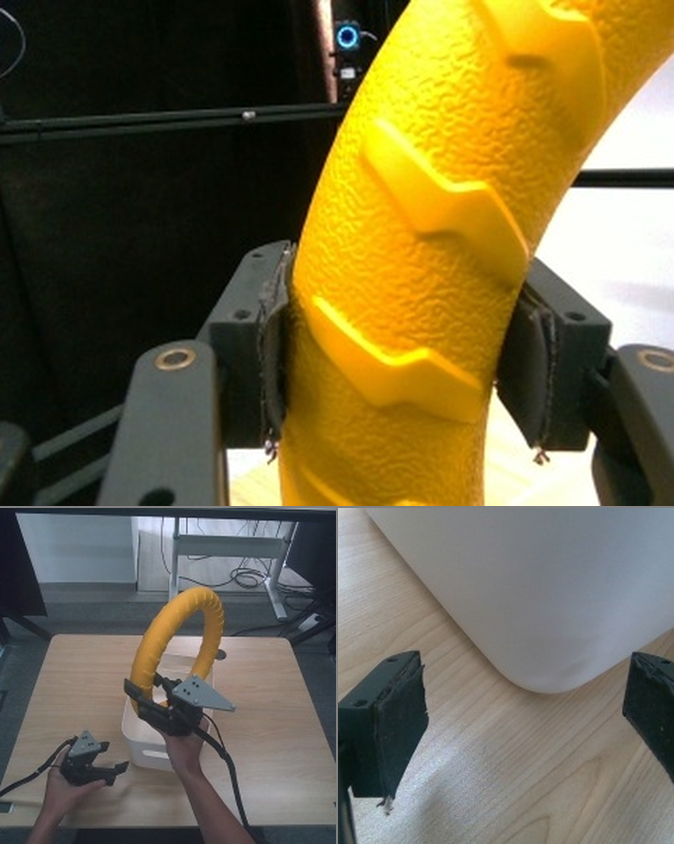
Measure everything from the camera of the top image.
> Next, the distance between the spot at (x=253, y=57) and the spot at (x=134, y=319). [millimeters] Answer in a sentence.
The distance separating the spot at (x=253, y=57) and the spot at (x=134, y=319) is roughly 735 mm.
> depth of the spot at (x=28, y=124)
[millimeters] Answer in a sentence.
The camera is separated from the spot at (x=28, y=124) by 842 mm.
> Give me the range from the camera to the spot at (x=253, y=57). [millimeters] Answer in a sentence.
From the viewpoint of this photo, the spot at (x=253, y=57) is 1213 mm away.
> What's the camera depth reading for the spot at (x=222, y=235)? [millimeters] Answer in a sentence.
From the viewpoint of this photo, the spot at (x=222, y=235) is 1221 mm away.
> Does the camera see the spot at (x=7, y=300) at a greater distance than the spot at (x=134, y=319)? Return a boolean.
False
